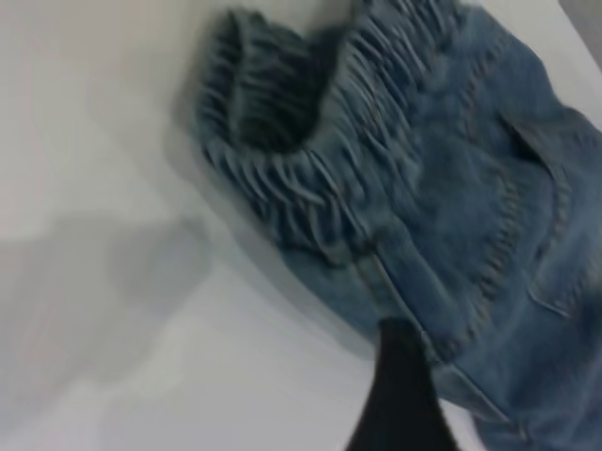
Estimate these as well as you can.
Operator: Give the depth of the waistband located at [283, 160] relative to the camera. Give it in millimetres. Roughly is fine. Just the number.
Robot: 193
